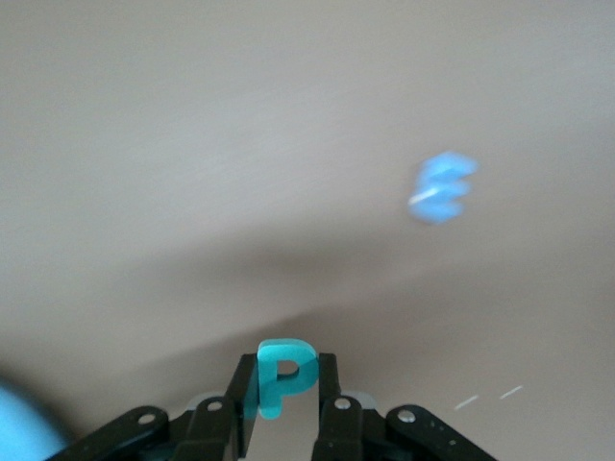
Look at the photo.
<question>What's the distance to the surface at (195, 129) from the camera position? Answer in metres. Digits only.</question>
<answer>0.213</answer>
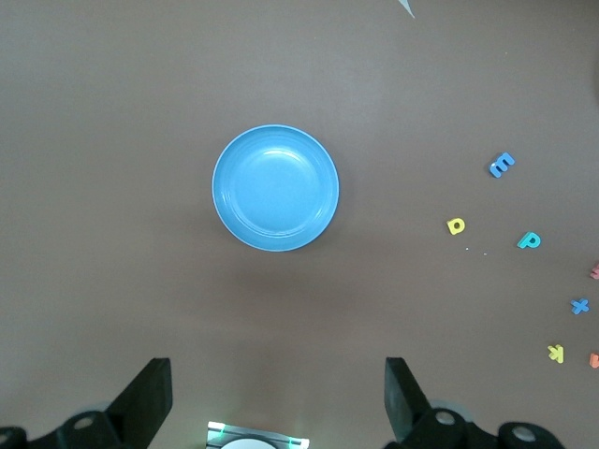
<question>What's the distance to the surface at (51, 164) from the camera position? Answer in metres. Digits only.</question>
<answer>0.586</answer>
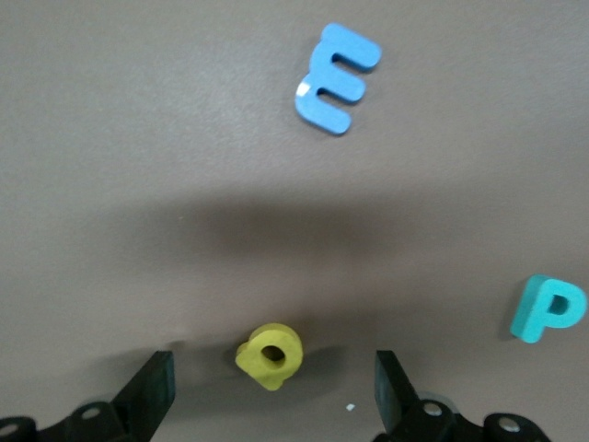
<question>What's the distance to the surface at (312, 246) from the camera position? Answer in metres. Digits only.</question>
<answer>0.152</answer>
